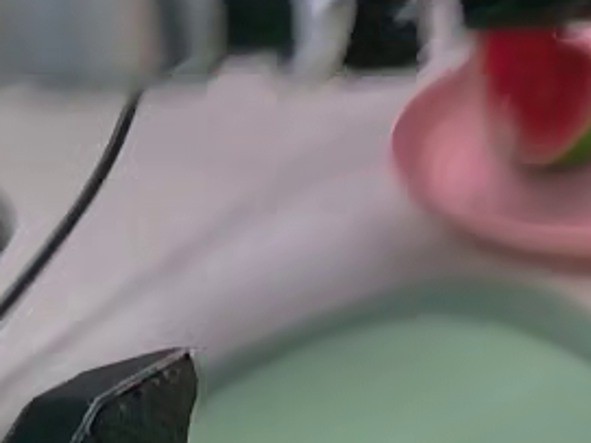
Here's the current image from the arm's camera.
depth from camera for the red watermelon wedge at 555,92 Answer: About 346 mm.
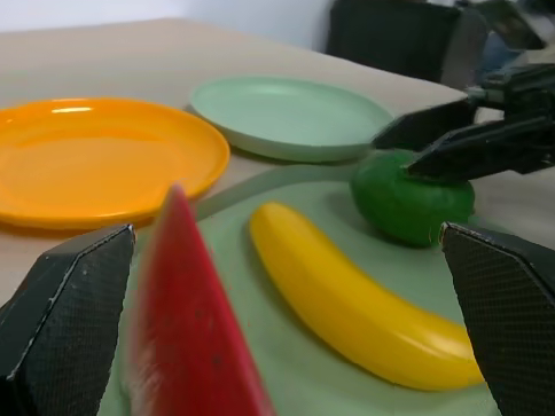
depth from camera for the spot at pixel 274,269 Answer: About 221 mm.
